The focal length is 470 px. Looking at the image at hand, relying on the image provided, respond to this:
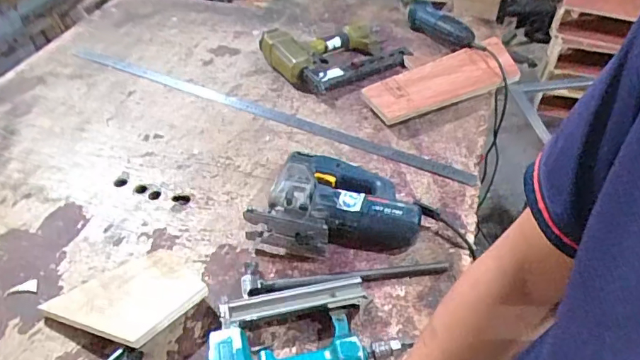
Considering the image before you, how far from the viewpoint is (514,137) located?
1.888 m

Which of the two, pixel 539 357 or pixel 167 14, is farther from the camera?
pixel 167 14

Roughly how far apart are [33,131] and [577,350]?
1.011 m

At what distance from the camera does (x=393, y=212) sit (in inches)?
27.23

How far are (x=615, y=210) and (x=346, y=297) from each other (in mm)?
435

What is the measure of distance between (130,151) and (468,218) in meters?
0.626

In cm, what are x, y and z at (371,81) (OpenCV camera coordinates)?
(10.9, -20.7, 98.5)

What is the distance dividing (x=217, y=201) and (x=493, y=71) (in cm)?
59.7

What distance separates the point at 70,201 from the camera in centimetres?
81.4

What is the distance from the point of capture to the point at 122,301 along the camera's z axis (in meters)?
0.632

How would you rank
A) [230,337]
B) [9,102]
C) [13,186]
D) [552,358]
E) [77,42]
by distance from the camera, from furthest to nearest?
[77,42]
[9,102]
[13,186]
[230,337]
[552,358]

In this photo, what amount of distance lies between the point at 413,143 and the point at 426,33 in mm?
381

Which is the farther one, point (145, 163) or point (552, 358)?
point (145, 163)

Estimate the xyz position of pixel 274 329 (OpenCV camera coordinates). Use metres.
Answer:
(-0.062, 0.202, 0.634)

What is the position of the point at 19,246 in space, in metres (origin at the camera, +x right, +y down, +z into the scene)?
(-0.474, 0.105, 0.740)

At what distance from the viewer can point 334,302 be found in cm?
63.3

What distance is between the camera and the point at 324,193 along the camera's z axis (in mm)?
715

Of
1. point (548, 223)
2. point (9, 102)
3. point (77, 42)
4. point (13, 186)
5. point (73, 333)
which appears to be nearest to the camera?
point (548, 223)

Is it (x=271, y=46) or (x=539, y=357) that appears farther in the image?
(x=271, y=46)

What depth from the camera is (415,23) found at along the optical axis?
1118mm

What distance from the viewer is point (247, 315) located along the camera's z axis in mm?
614

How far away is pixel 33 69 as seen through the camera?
1098mm

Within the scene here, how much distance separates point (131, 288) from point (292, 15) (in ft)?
2.836
